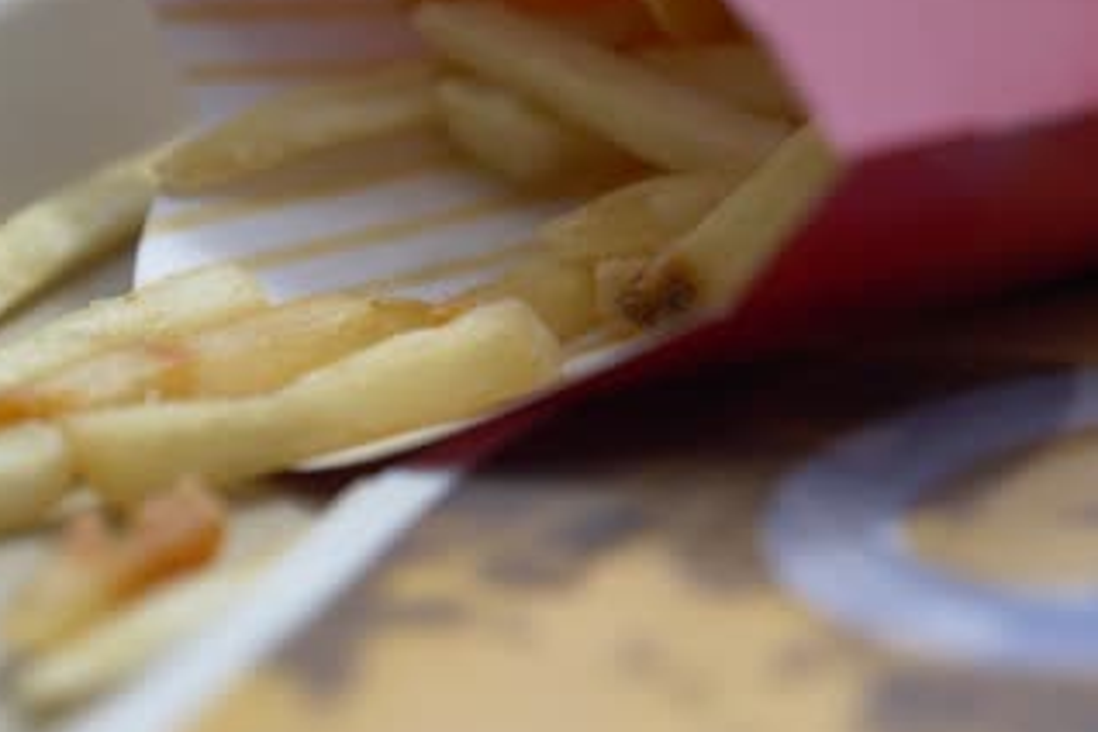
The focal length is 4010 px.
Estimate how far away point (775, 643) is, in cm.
39.4
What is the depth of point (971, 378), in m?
0.453
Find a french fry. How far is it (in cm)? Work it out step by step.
Location: (319, 405)
Edge pixels: (77, 467), (557, 347)
Size in the image = √((557 - 77)² + (467 - 347)²) = 495 px
Actual size ≈ 5.5 cm
Depth = focal length · actual size / size in the image = 4010 · 5.5 / 495 = 44.6 cm
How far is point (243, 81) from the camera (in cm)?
54.0
